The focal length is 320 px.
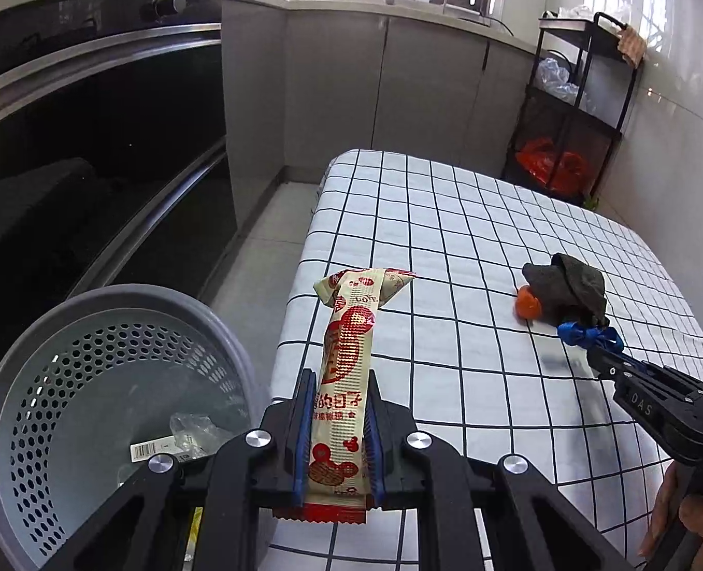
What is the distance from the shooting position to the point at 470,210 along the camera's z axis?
40.9cm

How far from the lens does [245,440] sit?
0.233ft

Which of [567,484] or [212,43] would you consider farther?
[212,43]

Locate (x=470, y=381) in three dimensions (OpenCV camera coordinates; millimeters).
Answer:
(90, 71, 220)

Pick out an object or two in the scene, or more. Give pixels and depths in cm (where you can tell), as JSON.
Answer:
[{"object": "black shelf rack", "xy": [576, 108], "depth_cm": 59.6}, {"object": "barcode label", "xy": [172, 444], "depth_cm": 31.1}, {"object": "grey perforated bin", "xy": [27, 367]}]

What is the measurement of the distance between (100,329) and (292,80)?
1111 millimetres

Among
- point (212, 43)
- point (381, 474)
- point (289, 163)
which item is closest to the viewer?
point (381, 474)

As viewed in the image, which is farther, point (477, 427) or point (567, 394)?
point (567, 394)

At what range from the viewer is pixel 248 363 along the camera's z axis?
0.186m

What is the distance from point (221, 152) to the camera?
68.2 cm

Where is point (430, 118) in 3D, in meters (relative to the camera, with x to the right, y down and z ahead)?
(0.297, -0.623, 1.044)

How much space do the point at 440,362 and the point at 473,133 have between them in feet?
3.659

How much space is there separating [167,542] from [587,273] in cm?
33.7

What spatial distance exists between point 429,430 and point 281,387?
0.338 ft

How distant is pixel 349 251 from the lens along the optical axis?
1.027 feet

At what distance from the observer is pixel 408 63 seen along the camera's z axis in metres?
0.910

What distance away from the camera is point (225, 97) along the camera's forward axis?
61.7 centimetres

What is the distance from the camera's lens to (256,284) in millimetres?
870
